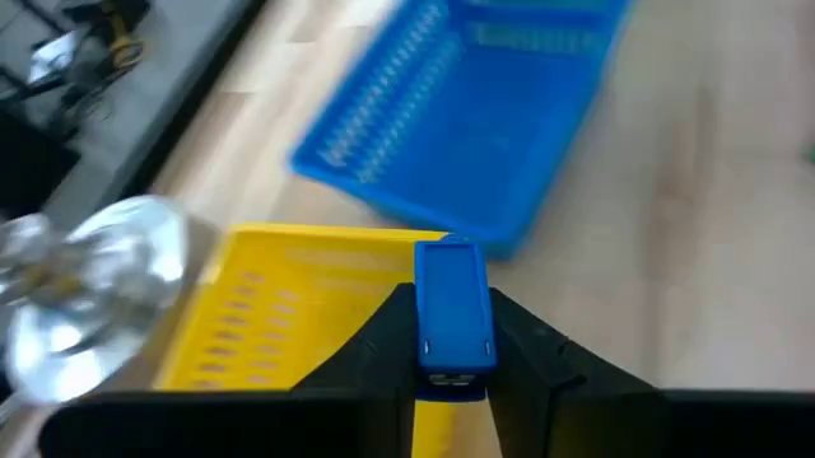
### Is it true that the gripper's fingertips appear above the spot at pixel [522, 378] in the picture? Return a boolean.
True.

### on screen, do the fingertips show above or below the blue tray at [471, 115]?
Below.

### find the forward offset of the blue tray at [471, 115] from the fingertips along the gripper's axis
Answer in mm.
About 151 millimeters.

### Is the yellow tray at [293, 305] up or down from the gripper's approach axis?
Down.

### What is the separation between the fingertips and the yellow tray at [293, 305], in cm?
About 11.9 centimeters.

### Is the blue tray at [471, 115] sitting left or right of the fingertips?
Right.

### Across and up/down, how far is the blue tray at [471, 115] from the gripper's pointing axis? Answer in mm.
Right by 24 millimeters and up by 38 millimeters.

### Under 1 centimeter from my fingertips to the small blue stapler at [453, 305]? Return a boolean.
False

